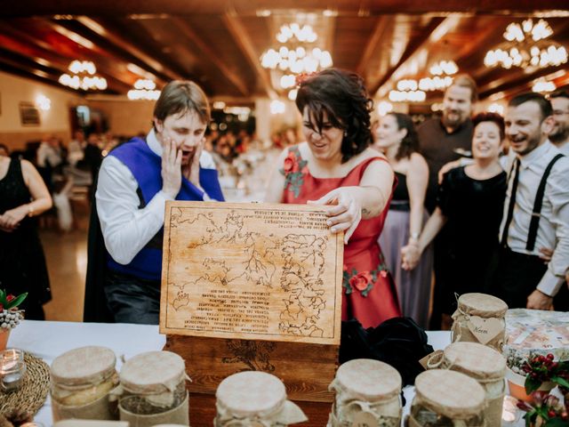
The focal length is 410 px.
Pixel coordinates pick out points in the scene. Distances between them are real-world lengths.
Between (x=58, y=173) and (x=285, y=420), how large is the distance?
851cm

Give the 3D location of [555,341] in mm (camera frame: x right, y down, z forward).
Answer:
(680, 321, 1042)

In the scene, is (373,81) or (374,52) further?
(373,81)

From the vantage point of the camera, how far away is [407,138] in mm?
3201

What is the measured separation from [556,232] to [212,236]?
1.84 meters

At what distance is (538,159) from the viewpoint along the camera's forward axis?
7.07ft

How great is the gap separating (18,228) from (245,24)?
18.9 ft

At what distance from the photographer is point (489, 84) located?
1308cm

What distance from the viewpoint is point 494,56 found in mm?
6418

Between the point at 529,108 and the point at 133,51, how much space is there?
9329 millimetres

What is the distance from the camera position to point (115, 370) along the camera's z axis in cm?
79

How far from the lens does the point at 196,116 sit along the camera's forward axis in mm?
1623

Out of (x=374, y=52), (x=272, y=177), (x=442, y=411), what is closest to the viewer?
(x=442, y=411)

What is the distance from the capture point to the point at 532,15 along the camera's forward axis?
4.70 metres

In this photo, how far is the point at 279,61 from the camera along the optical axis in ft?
22.7

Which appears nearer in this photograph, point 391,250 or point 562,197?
point 562,197

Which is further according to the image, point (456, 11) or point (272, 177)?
point (456, 11)

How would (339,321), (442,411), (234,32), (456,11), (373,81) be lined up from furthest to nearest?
(373,81) > (234,32) > (456,11) > (339,321) > (442,411)

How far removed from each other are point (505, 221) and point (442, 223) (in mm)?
637

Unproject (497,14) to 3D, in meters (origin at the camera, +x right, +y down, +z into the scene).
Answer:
(2.41, -2.25, 4.70)

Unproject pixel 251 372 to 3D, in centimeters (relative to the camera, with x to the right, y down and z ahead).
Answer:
(-6, 28, 74)

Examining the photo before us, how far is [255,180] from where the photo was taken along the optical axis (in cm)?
527

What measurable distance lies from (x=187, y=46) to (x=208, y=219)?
31.2 ft
